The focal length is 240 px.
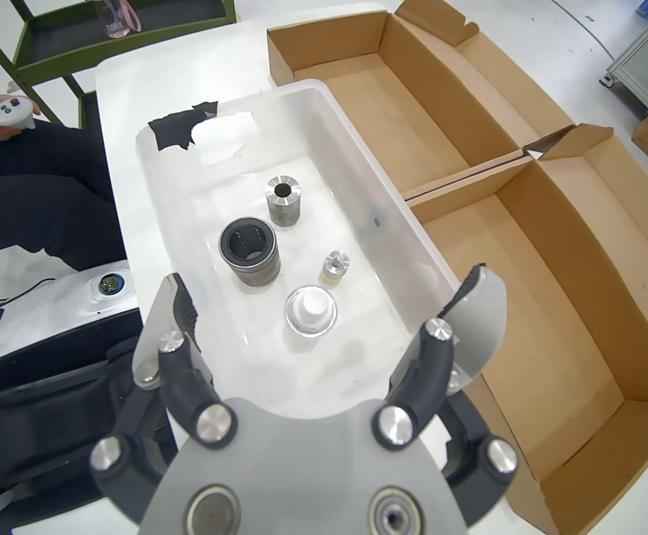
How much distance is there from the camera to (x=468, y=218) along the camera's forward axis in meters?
0.310

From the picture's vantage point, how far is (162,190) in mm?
232

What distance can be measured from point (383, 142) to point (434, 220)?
13.7cm

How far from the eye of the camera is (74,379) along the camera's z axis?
48.4 centimetres

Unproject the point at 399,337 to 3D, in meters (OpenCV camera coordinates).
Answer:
(0.093, 0.090, 0.261)

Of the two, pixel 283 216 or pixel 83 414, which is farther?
pixel 83 414

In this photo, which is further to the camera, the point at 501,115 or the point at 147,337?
the point at 501,115

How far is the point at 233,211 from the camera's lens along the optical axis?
0.993 ft

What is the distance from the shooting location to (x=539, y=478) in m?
0.212

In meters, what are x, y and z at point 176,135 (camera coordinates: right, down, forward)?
(-0.136, -0.119, 0.234)

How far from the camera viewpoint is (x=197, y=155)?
10.39 inches

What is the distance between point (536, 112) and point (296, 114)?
443 mm

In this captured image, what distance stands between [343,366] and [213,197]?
25.4 cm

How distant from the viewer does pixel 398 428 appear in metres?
0.054

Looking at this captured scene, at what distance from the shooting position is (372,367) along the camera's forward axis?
249 millimetres

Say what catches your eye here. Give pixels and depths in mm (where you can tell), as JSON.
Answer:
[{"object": "small silver stud", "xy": [335, 263], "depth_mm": 236}, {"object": "dark ring bearing", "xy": [250, 250]}, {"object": "white-capped disc", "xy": [309, 311]}]

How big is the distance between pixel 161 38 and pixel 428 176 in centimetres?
86.1

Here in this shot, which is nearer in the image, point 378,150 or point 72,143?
point 378,150
